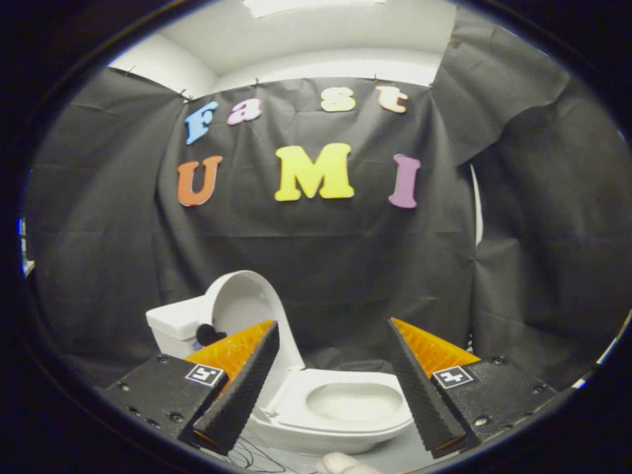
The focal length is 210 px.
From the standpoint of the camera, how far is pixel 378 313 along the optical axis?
1.052 metres

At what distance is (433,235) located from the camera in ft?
3.191

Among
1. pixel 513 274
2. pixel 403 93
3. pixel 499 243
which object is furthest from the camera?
pixel 403 93

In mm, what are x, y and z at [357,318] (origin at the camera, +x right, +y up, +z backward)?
(216, -510, -1064)

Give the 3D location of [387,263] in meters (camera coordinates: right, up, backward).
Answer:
(0.363, -0.153, -1.035)

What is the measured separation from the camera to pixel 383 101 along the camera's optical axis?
96.1 centimetres

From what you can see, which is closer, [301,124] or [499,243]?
[499,243]

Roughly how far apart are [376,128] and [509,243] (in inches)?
36.81

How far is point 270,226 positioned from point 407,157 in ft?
2.721

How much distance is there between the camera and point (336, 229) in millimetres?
1040

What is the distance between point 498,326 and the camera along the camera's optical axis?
0.588 metres

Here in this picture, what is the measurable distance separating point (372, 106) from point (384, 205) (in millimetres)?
702

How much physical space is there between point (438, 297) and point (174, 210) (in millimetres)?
1672

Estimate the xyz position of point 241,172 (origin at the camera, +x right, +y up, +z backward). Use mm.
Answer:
(-430, 417, -1097)

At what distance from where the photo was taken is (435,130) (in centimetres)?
92.6

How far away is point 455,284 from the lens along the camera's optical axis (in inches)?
35.86

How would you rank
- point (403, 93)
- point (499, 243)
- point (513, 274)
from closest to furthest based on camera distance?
point (513, 274), point (499, 243), point (403, 93)

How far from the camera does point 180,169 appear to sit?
3.715 ft

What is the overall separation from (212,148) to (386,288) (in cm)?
141.0

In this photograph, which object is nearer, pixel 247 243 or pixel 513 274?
pixel 513 274

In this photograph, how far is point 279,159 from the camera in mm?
1059

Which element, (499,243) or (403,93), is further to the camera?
(403,93)

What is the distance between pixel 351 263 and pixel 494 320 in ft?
2.668
